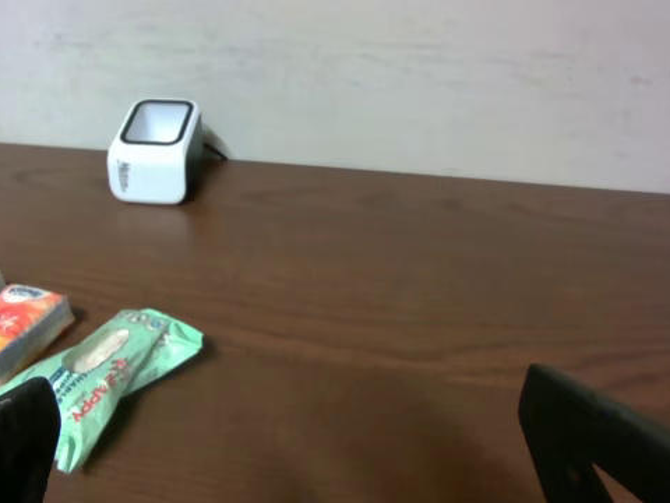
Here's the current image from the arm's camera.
Measured from the fingertips, the mint-green packet at (143, 343) is 0.218 meters away.
